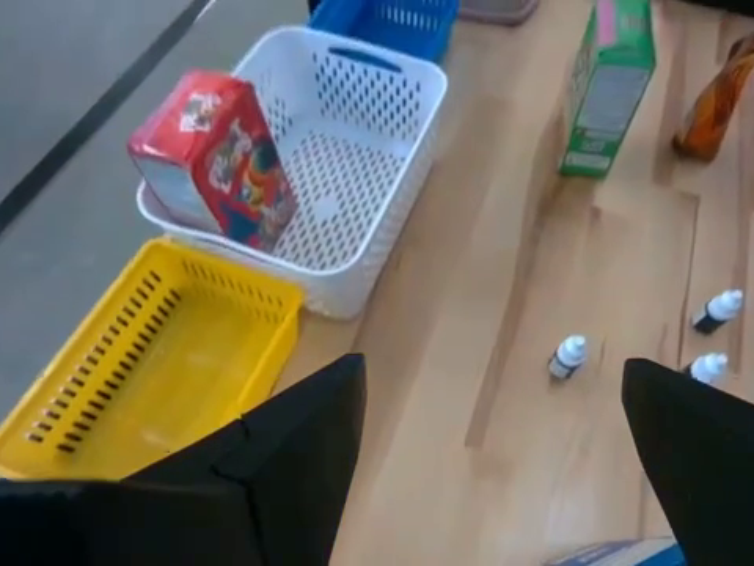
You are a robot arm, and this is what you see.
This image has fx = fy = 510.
Centring the box at (203, 151) horizontally in the photo means moving it to the right.
For it to be horizontally centred in the picture, the yellow bin at (168, 362) would have to travel to the right.
The vertical direction in the picture that takes the yellow bin at (168, 362) to the box at (203, 151) is up.
